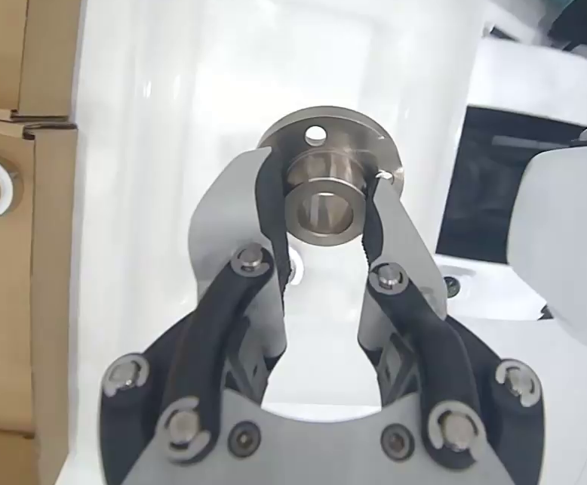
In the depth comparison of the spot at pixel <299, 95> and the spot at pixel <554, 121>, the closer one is the spot at pixel <299, 95>.
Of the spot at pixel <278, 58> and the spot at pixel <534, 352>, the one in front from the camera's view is the spot at pixel <278, 58>.
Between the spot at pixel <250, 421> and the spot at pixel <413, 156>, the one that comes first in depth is the spot at pixel <250, 421>.
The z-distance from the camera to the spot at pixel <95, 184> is 301 millimeters.
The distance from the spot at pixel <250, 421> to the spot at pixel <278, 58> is 280 millimeters.
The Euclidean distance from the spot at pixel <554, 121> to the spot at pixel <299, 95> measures 642 millimeters.
